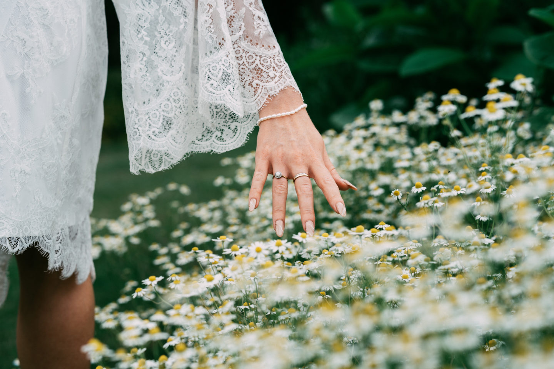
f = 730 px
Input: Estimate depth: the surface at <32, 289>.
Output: 96.7 cm
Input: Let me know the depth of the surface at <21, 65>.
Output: 82.1 cm
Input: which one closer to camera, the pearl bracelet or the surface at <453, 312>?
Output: The surface at <453, 312>
